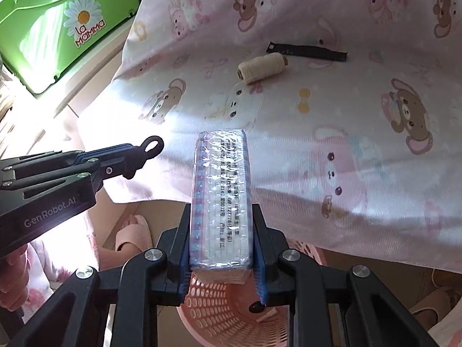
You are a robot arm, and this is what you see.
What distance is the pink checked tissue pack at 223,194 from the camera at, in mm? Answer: Approximately 102 mm.
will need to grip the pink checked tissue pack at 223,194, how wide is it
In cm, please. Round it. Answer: 3 cm wide.
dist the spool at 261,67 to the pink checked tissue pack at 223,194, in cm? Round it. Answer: 17 cm or so.
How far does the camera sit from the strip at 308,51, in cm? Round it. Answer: Depth: 25 cm.
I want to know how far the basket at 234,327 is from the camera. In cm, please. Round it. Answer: It's 36 cm away.
